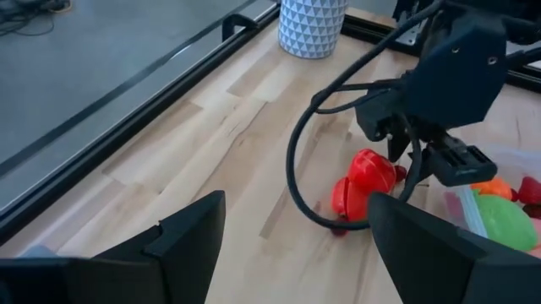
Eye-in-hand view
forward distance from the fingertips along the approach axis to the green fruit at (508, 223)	14.2 cm
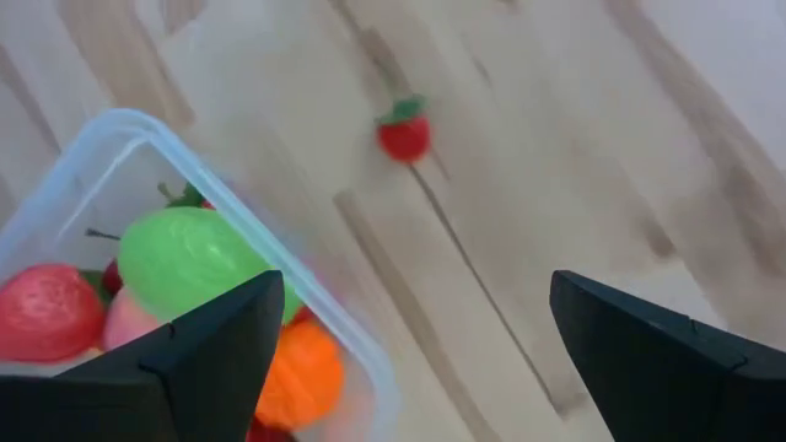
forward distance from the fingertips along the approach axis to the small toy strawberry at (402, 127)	9.7 cm
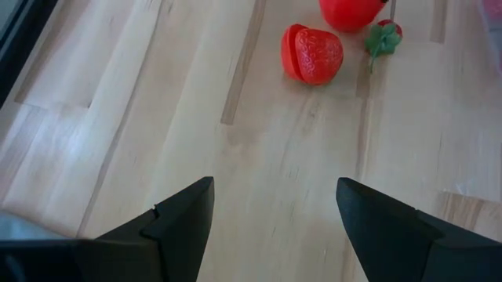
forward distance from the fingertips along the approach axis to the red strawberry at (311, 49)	10.7 cm
